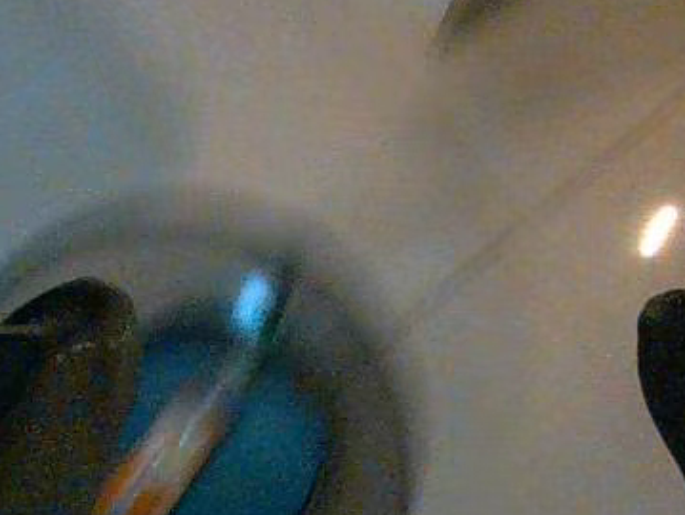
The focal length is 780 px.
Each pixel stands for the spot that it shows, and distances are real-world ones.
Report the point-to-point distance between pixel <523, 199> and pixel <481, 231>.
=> I'd say 5.7 centimeters.
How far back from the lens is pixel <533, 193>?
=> 74.5 centimeters from the camera.
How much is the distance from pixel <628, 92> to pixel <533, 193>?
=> Just about 16.0 centimeters.
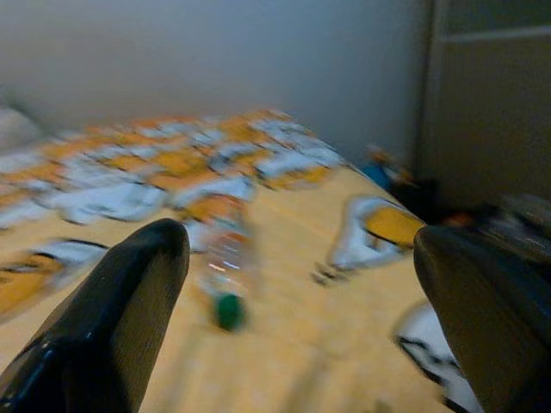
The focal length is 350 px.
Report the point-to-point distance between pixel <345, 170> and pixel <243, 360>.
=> I'd say 42.9 centimeters.
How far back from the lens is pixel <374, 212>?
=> 47.5 centimeters from the camera.
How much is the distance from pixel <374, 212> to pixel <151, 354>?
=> Just about 43.0 centimeters.
